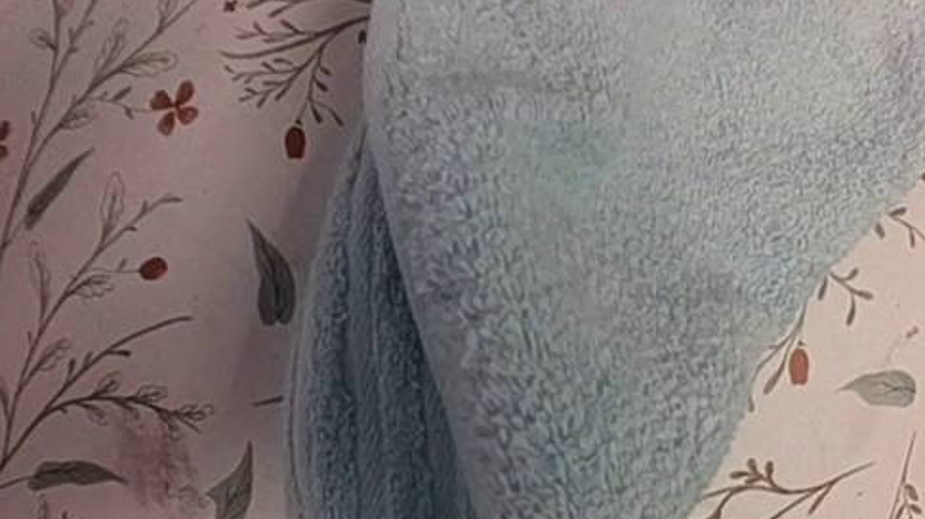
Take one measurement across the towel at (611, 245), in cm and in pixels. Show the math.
True span ≈ 12.5 cm
Edges: (365, 69), (760, 353)
Span in the image = √((760 − 365)² + (353 − 69)²) = 486 px
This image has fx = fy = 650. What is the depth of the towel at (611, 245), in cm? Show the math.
Distance from the camera = focal length × true span / span in the image = 650 × 12.5 / 486 = 16.7 cm
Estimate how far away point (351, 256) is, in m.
0.149
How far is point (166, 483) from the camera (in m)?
0.147
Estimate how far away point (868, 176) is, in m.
0.167
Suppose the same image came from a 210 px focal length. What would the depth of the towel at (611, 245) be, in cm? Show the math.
Distance from the camera = focal length × true span / span in the image = 210 × 12.5 / 486 = 5.4 cm
